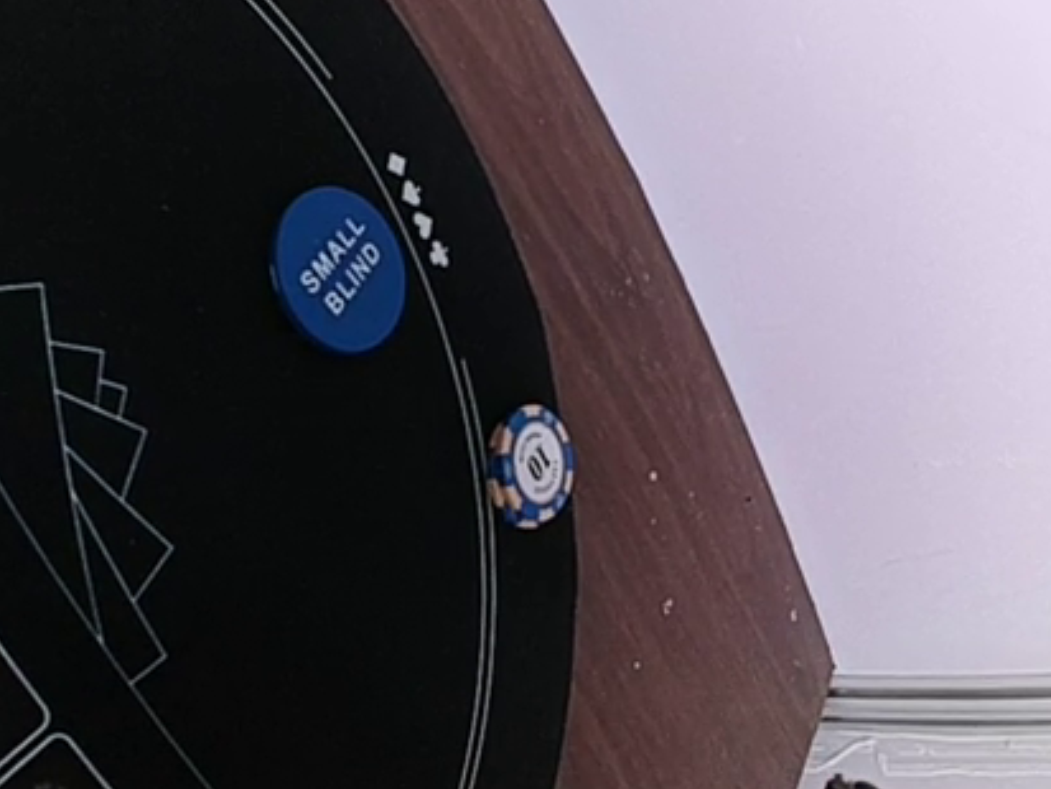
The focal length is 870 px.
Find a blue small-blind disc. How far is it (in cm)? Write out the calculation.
Location: (337, 255)
Edges: (339, 189), (339, 352)
Apparent size = 352 - 189 = 163 px
True size: about 4.8 cm
Depth = focal length * true size / apparent size = 870 * 4.8 / 163 = 25.6 cm
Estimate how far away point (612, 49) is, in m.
0.367
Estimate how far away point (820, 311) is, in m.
0.399
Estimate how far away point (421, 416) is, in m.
0.266
